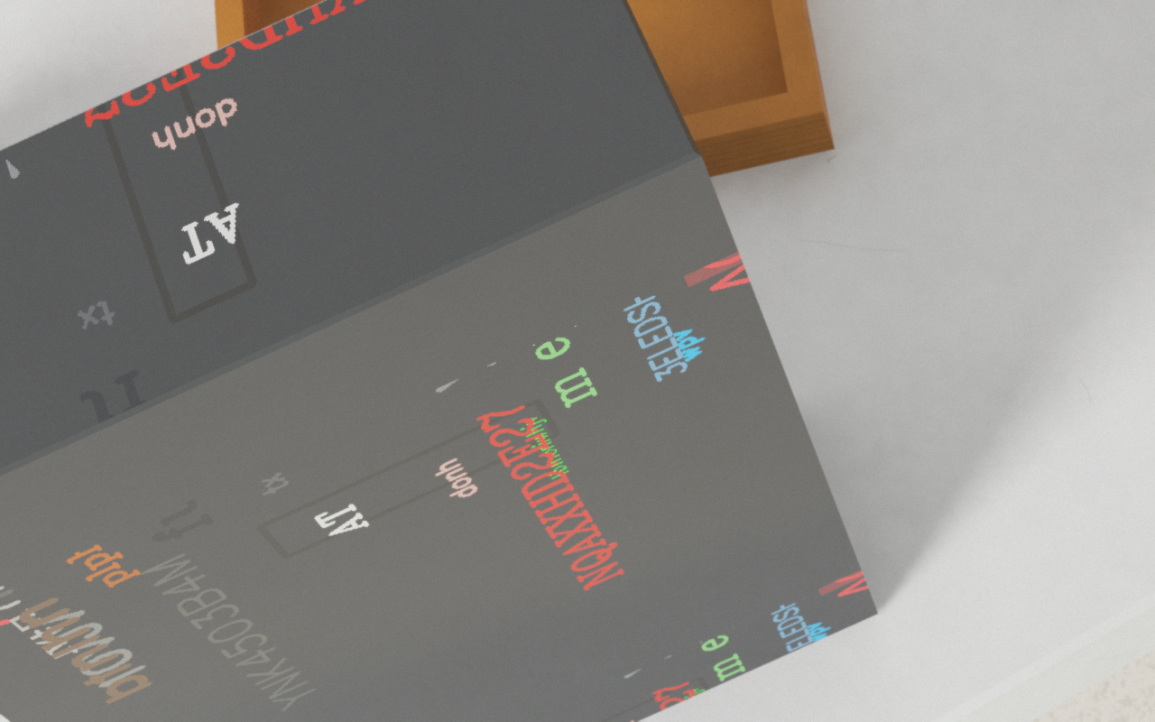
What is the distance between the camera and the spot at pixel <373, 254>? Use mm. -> about 429 mm
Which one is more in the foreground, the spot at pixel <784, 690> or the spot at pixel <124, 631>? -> the spot at pixel <124, 631>
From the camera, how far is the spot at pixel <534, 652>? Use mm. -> about 554 mm
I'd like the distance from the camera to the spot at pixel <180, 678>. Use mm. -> about 507 mm
